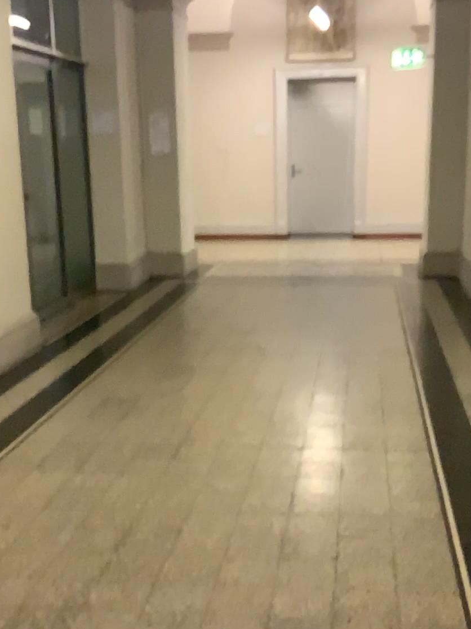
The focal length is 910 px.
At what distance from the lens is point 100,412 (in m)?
4.90

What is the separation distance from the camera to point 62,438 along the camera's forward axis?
4.52m

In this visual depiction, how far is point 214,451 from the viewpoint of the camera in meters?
4.28

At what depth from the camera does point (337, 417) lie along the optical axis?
472 centimetres

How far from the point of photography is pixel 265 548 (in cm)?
325

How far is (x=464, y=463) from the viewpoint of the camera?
13.2ft

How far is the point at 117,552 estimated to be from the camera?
325 cm
